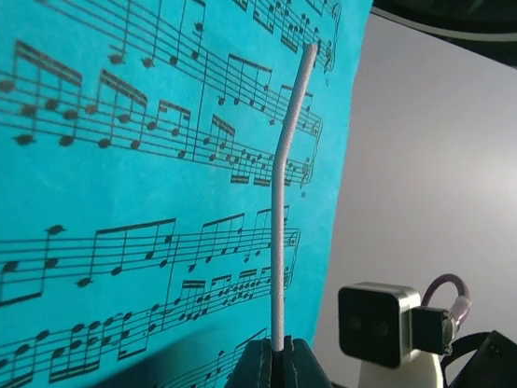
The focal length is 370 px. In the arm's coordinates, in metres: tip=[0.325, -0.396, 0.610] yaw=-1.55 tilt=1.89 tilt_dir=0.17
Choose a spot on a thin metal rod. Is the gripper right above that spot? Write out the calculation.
Thin metal rod: at (276, 344)
Going straight down, the gripper lands at: (277, 360)
Offset right in the image ~ -0.003 m
Offset up in the image ~ -0.006 m (measured parallel to the ground, though from here the point appears above the landing spot)
Image right, in the arm's axes = (cos(yaw), sin(yaw)) = (cos(-1.55), sin(-1.55)) = (0.021, -1.000)
Image up, in the arm's axes = (-sin(yaw), cos(yaw)) = (1.000, 0.021)
Move = offset right * image right + offset up * image up = -0.003 * (0.021, -1.000) + (-0.006) * (1.000, 0.021) = (-0.006, 0.003) m
Goal = tip + move = (0.325, -0.396) + (-0.006, 0.003) = (0.319, -0.393) m
Distance to move = sqrt((-0.006)**2 + 0.003**2) = 0.007 m
Lined up (within 0.02 m)? 0.007 < 0.02, so yes
